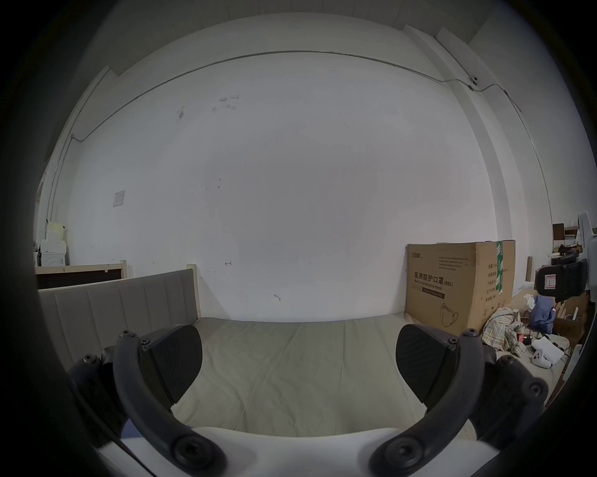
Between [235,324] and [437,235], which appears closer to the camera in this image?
[235,324]

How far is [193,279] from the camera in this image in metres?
1.076

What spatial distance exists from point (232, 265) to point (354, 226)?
0.869 m

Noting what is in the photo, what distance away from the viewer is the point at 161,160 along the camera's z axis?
118.5 centimetres

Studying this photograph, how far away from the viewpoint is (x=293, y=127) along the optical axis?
1.179 meters

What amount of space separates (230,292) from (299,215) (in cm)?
70.9

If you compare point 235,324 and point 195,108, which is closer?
point 235,324

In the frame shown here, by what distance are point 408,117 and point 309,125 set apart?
95.9 cm

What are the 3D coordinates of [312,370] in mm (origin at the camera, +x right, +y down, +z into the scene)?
(54, 517, 570)

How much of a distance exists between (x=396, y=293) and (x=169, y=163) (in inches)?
83.49

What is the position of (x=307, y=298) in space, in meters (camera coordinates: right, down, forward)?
(0.057, 0.389, 1.116)

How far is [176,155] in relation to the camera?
1.185 m

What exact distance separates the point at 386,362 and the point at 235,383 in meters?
0.598

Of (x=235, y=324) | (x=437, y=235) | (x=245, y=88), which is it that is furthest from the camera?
(x=245, y=88)

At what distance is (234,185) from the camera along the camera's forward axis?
3.811 feet

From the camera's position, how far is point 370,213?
3.745 feet

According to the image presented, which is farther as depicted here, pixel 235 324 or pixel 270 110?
pixel 270 110

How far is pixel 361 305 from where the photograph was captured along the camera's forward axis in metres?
1.110

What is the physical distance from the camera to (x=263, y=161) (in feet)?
3.831

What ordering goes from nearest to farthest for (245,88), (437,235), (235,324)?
(235,324)
(437,235)
(245,88)

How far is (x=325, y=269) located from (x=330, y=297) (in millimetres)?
190

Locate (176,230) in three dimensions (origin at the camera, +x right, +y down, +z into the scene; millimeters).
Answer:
(-947, -67, 1149)

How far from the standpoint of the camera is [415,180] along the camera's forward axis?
114.1 cm
